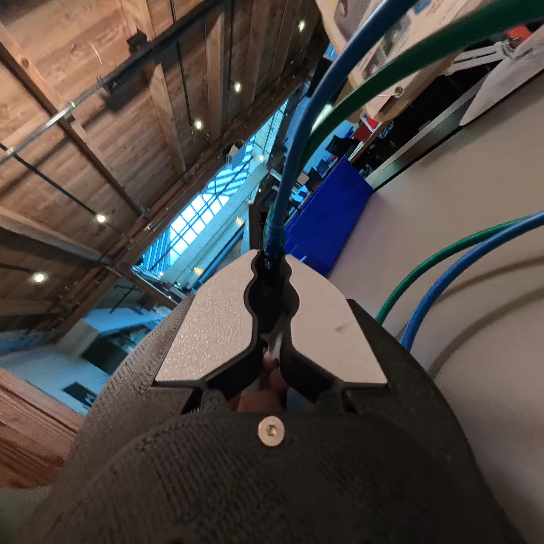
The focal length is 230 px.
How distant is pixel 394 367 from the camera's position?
0.068m

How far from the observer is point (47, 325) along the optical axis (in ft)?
14.210

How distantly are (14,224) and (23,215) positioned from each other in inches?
17.55

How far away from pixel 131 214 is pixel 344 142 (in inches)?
175.90

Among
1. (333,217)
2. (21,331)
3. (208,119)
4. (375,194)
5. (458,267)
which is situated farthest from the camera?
(208,119)

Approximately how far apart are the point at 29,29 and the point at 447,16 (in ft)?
10.747

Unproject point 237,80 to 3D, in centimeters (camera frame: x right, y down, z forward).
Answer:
(-74.3, -406.3, 484.5)

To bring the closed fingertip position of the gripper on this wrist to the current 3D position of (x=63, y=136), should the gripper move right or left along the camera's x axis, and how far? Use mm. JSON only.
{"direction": "left", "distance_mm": 2469}

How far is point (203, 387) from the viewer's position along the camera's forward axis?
63 millimetres

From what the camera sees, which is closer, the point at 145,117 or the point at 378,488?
the point at 378,488

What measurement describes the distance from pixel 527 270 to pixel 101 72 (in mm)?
3925

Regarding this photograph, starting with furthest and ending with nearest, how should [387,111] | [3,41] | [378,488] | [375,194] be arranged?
[3,41]
[375,194]
[387,111]
[378,488]

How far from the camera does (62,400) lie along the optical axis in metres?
3.459

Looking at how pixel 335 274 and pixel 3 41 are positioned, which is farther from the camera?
pixel 3 41

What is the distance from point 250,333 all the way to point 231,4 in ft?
17.509

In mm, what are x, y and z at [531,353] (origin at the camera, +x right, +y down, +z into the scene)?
(114, 36, 100)

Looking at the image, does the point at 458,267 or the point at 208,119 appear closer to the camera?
the point at 458,267

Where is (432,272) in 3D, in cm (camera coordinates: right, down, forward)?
(13.0, 0.1, 18.6)

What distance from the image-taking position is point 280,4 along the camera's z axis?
169.64 inches

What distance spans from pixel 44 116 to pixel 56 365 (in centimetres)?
387.2

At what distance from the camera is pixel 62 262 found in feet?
13.010

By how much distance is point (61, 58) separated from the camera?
7.206 ft

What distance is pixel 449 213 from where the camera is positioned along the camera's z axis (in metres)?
0.220

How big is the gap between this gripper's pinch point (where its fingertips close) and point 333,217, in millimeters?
337

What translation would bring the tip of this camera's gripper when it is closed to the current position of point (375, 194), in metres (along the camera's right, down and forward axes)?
(0.226, -0.162, 0.353)

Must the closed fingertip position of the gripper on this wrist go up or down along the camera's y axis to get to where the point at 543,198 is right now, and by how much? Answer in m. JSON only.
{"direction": "up", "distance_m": 0.039}

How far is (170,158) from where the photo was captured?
4.807 m
